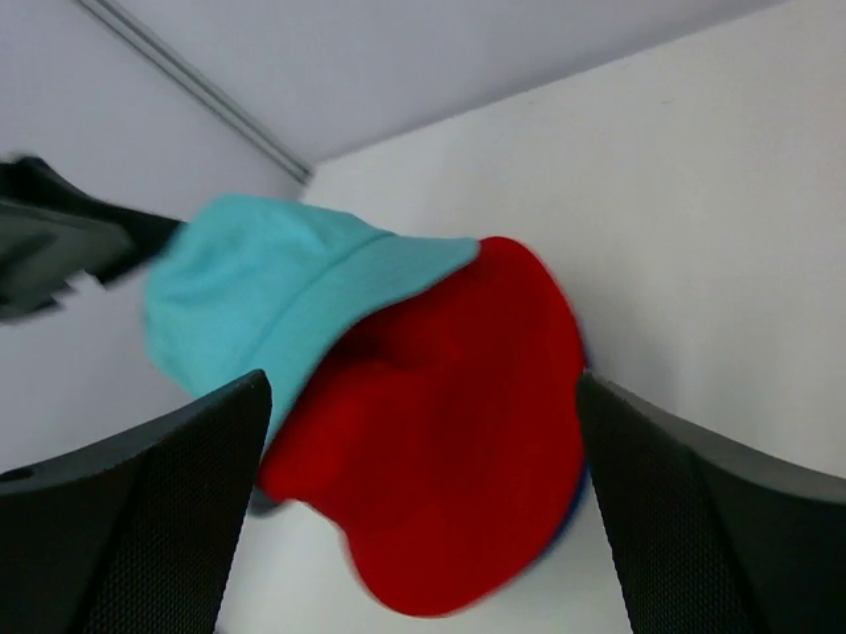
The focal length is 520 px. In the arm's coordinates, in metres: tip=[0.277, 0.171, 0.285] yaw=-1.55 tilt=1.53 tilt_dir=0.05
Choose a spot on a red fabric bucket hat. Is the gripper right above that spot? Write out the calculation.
Red fabric bucket hat: pixel (430, 436)
Spot straight below the gripper: (672, 548)
Gap right in the image ≈ -0.065 m
Gap up in the image ≈ 0.031 m
Image right, in the arm's axes = (cos(yaw), sin(yaw)) = (cos(-1.55), sin(-1.55)) = (0.021, -1.000)
Image up, in the arm's axes = (-sin(yaw), cos(yaw)) = (1.000, 0.021)
Move = gap right × image right + gap up × image up = -0.065 × (0.021, -1.000) + 0.031 × (1.000, 0.021) = (0.030, 0.066) m
Target = tip + move = (0.277, 0.171) + (0.030, 0.066) = (0.307, 0.237) m
Distance to move = √(0.030² + 0.066²) = 0.072 m
Lined up (within 0.02 m)? 0.072 ≥ 0.02, so no
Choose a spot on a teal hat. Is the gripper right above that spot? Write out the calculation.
Teal hat: pixel (262, 280)
Spot straight below the gripper: (672, 548)
Gap right in the image ≈ -0.107 m
Gap up in the image ≈ 0.095 m
Image right, in the arm's axes = (cos(yaw), sin(yaw)) = (cos(-1.55), sin(-1.55)) = (0.021, -1.000)
Image up, in the arm's axes = (-sin(yaw), cos(yaw)) = (1.000, 0.021)
Move = gap right × image right + gap up × image up = -0.107 × (0.021, -1.000) + 0.095 × (1.000, 0.021) = (0.093, 0.109) m
Target = tip + move = (0.277, 0.171) + (0.093, 0.109) = (0.370, 0.280) m
Distance to move = √(0.093² + 0.109²) = 0.143 m
Lined up (within 0.02 m)? 0.143 ≥ 0.02, so no
